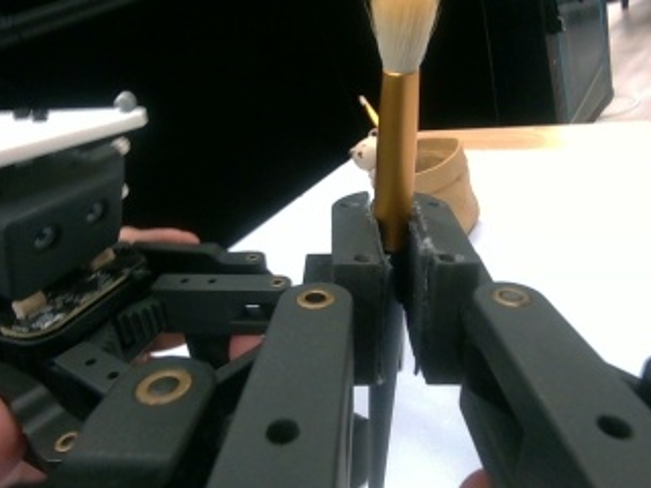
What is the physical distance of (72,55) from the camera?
92.2 cm

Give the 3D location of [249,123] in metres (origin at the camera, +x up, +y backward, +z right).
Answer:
(0.319, -1.179, -0.198)

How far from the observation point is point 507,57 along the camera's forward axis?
1.32 m

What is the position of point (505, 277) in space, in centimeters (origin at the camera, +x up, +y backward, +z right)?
(-2.4, -30.5, 12.8)

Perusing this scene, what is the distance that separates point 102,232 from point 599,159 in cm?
40.1

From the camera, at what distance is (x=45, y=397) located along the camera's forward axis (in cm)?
11.6

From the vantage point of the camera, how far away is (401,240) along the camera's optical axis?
0.331 ft

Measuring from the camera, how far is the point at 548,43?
1331mm

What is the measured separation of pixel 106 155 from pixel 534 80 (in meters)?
1.51

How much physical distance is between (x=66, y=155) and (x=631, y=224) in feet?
1.10

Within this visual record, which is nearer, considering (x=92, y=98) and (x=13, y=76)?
(x=13, y=76)

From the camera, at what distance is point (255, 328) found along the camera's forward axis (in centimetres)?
15.3

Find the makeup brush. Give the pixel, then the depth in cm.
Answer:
(397, 133), 9.3 cm

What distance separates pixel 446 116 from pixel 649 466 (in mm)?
1456

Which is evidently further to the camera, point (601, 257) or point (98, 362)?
point (601, 257)

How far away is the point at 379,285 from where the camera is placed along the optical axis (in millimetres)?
81

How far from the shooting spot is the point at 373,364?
0.08 metres

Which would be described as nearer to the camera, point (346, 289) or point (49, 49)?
point (346, 289)
